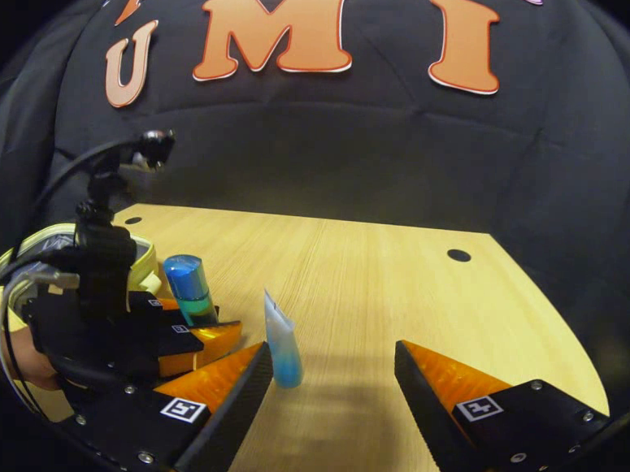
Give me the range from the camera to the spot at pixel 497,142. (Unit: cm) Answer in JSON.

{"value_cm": 42.3}

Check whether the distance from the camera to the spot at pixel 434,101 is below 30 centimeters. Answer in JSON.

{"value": false}

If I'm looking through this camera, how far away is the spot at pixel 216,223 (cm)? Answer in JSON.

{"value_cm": 60.9}

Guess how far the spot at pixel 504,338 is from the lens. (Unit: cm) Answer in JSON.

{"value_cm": 26.2}

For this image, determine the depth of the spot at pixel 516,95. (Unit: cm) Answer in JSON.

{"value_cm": 34.8}

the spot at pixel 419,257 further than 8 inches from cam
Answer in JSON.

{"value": true}

